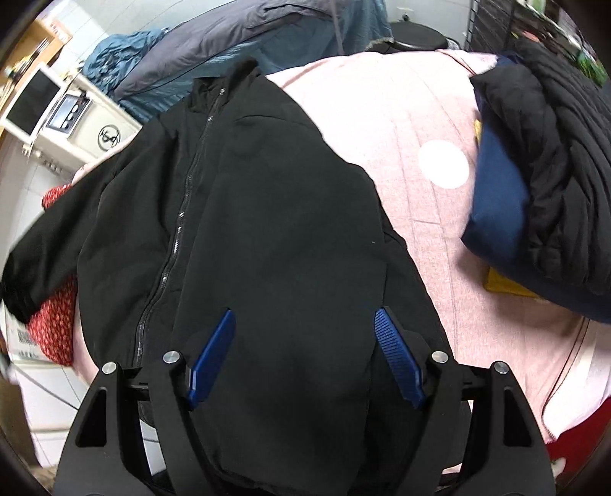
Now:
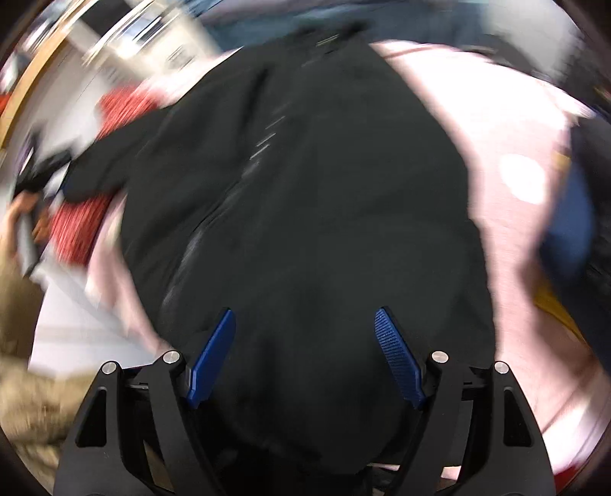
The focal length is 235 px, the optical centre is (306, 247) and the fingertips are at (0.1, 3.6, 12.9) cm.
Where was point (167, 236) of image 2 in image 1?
[120, 330]
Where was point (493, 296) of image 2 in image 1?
[434, 300]
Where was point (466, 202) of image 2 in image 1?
[380, 218]
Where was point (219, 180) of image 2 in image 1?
[153, 265]
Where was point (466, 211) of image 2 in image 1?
[382, 227]
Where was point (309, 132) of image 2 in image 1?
[218, 196]
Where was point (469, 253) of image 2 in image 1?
[396, 268]
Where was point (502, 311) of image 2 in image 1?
[449, 311]
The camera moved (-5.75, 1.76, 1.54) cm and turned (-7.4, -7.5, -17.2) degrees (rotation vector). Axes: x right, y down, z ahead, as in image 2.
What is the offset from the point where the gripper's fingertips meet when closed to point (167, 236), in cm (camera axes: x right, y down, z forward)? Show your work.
Match in image 1: (120, 330)
Lens distortion: too large to triangulate
Depth ≈ 29.4 cm
Right of the camera ≈ -19.9 cm
Down from the camera ≈ -1.6 cm
From the fingertips = (right, down, depth) - fingertips = (-19.9, -1.6, 29.4) - (0.1, 3.6, 12.9) = (-20.0, -5.2, 16.5) cm
Would closing now pinch that exact spot? no
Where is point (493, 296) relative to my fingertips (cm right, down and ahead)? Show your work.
Match in image 1: (434, 300)
Lens distortion: too large to triangulate
Depth ≈ 19.2 cm
Right of the camera ≈ 20.5 cm
Down from the camera ≈ 5.4 cm
From the fingertips = (right, down, depth) - fingertips = (20.5, 5.4, 19.2) - (0.1, 3.6, 12.9) = (20.4, 1.8, 6.3) cm
Would closing now pinch that exact spot? no
